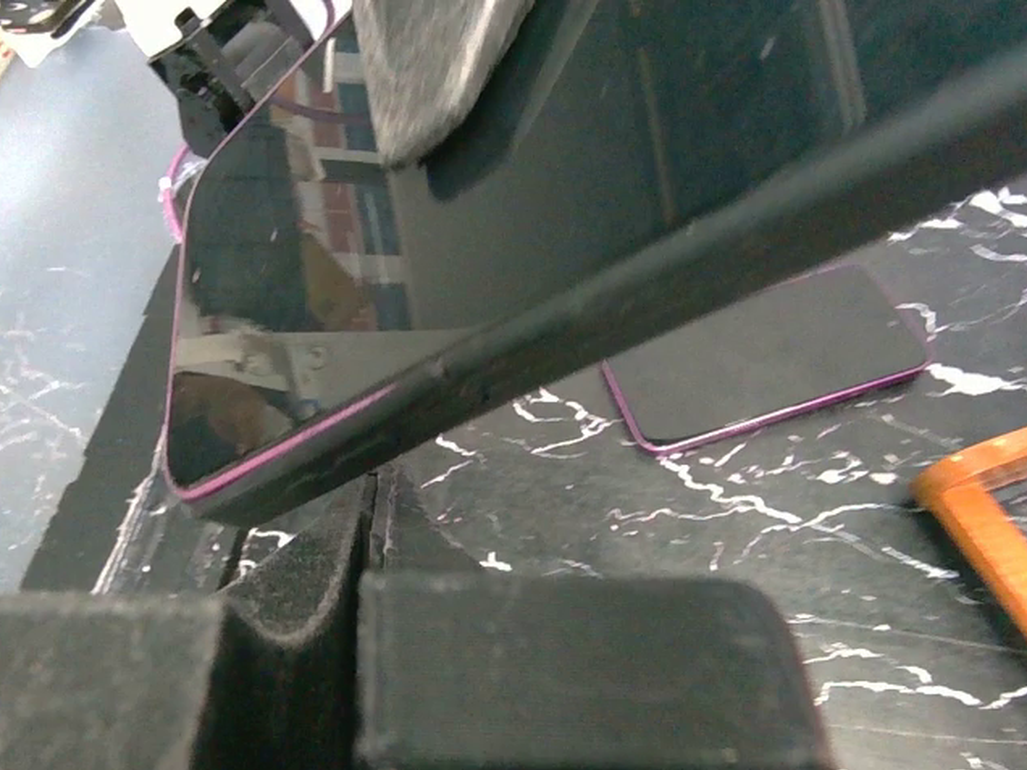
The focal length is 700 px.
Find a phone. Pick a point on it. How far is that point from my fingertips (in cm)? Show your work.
Where the fingertips would meet: at (379, 477), depth ≈ 14.9 cm
Phone: at (811, 343), depth ≈ 35.4 cm
Forward = object depth − fingertip depth = 35.4 − 14.9 = 20.5 cm
Right of the fingertips ≈ 20.9 cm
Down from the fingertips ≈ -4.4 cm
Total distance = √(forward² + right² + down²) = √(20.5² + 20.9² + (-4.4)²) = 29.6 cm
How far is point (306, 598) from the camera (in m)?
0.076
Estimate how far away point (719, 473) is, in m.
0.336
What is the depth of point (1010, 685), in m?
0.270
